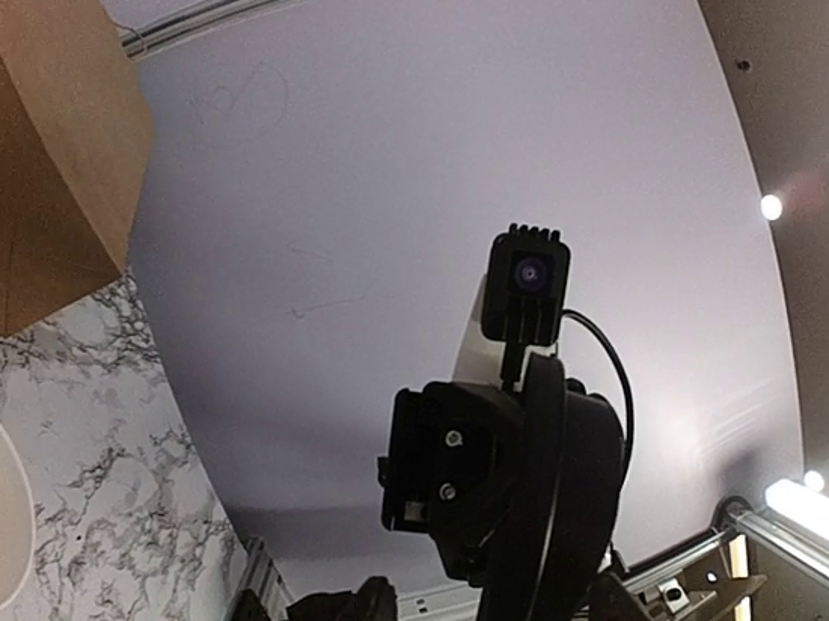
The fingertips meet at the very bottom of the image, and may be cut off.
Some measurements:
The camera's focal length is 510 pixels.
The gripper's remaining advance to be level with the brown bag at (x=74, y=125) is 22 cm.
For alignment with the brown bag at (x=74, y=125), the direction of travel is left.
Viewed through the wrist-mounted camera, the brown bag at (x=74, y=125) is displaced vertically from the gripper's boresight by 11 cm up.
